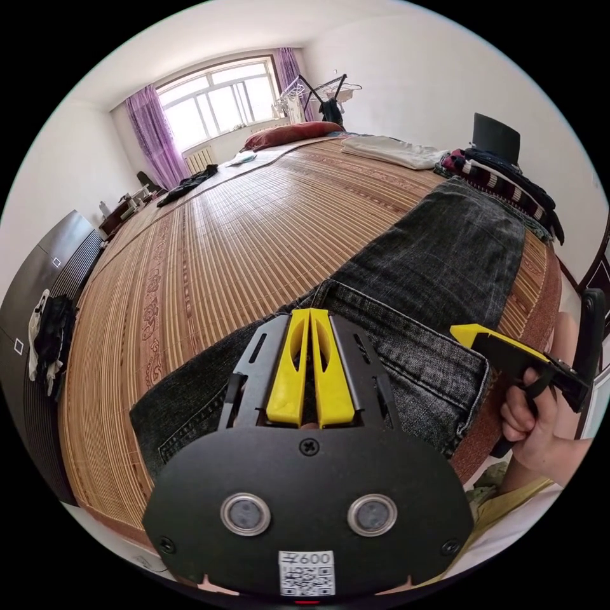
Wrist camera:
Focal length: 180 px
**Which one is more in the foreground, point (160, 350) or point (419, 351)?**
Point (419, 351).

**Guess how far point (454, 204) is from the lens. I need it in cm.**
Approx. 41.0 cm.

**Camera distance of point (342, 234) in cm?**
Approx. 44.9 cm.

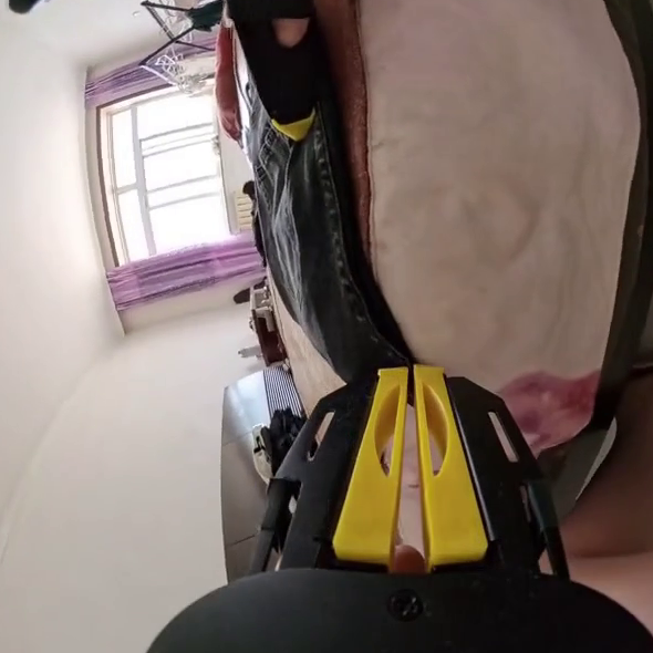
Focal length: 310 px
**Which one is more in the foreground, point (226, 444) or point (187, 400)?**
Point (226, 444).

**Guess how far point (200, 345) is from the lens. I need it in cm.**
Approx. 528.5 cm.

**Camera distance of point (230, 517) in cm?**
Approx. 227.2 cm.

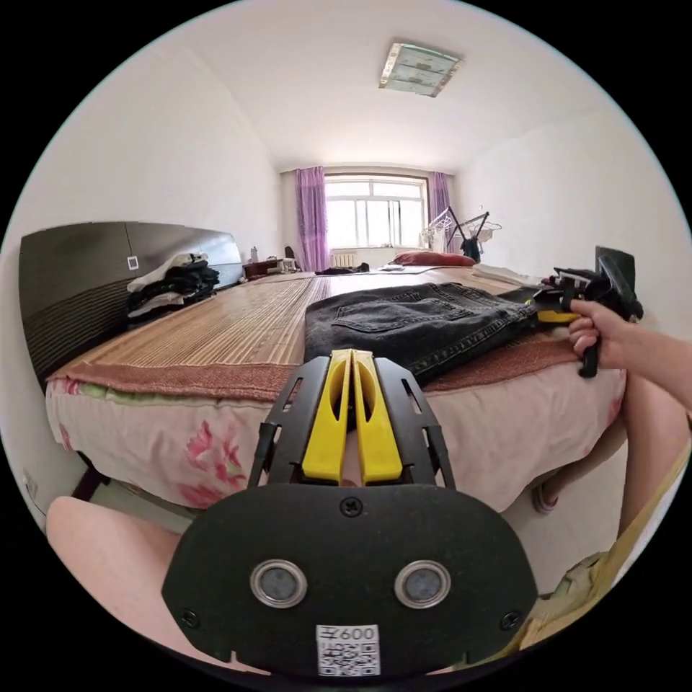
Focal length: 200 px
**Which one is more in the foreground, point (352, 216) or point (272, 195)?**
Point (272, 195).

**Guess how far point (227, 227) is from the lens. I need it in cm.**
Approx. 280.0 cm.

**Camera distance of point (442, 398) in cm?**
Approx. 28.1 cm.

